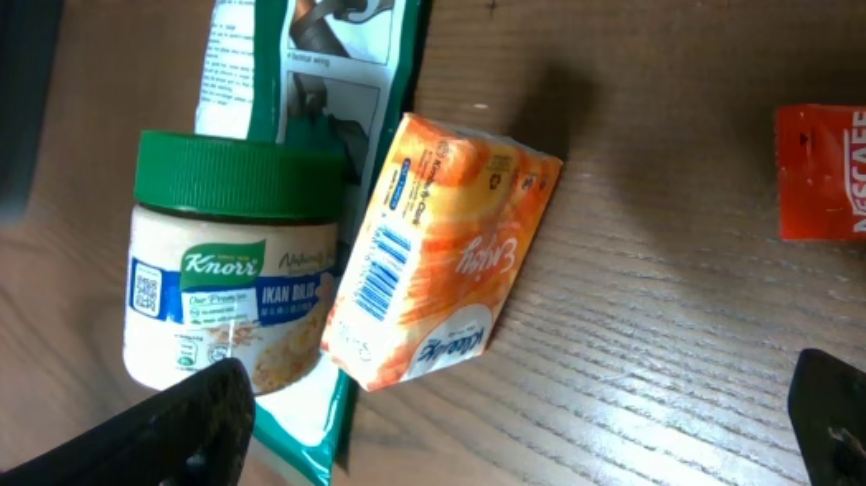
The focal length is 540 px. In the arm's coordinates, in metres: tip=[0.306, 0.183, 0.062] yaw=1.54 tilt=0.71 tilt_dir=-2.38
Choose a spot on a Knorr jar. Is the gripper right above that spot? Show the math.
Knorr jar: pixel (231, 252)
Where the gripper would land: (644, 337)
Error right in the image ≈ -0.111 m
Error up in the image ≈ 0.024 m
Image right, in the arm's axes = (cos(yaw), sin(yaw)) = (cos(1.54), sin(1.54)) = (0.031, 1.000)
Image up, in the arm's axes = (-sin(yaw), cos(yaw)) = (-1.000, 0.031)
Move = error right × image right + error up × image up = -0.111 × (0.031, 1.000) + 0.024 × (-1.000, 0.031) = (-0.027, -0.110) m
Target = tip + move = (0.306, 0.183) + (-0.027, -0.110) = (0.279, 0.073) m
Length of the move = √((-0.027)² + (-0.110)²) = 0.113 m
Lined up (within 0.02 m)? 0.113 ≥ 0.02, so no
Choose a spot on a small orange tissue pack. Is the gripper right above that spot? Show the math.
Small orange tissue pack: pixel (467, 183)
Where the gripper would land: (644, 337)
Error right in the image ≈ -0.029 m
Error up in the image ≈ 0.043 m
Image right, in the arm's axes = (cos(yaw), sin(yaw)) = (cos(1.54), sin(1.54)) = (0.031, 1.000)
Image up, in the arm's axes = (-sin(yaw), cos(yaw)) = (-1.000, 0.031)
Move = error right × image right + error up × image up = -0.029 × (0.031, 1.000) + 0.043 × (-1.000, 0.031) = (-0.044, -0.028) m
Target = tip + move = (0.306, 0.183) + (-0.044, -0.028) = (0.262, 0.155) m
Length of the move = √((-0.044)² + (-0.028)²) = 0.052 m
Lined up (within 0.02 m)? 0.052 ≥ 0.02, so no
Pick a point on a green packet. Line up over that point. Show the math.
Green packet: pixel (312, 35)
Where the gripper would land: (644, 337)
Error right in the image ≈ -0.129 m
Error up in the image ≈ 0.109 m
Image right, in the arm's axes = (cos(yaw), sin(yaw)) = (cos(1.54), sin(1.54)) = (0.031, 1.000)
Image up, in the arm's axes = (-sin(yaw), cos(yaw)) = (-1.000, 0.031)
Move = error right × image right + error up × image up = -0.129 × (0.031, 1.000) + 0.109 × (-1.000, 0.031) = (-0.113, -0.126) m
Target = tip + move = (0.306, 0.183) + (-0.113, -0.126) = (0.193, 0.057) m
Length of the move = √((-0.113)² + (-0.126)²) = 0.169 m
Lined up already (within 0.02 m)? 0.169 ≥ 0.02, so no
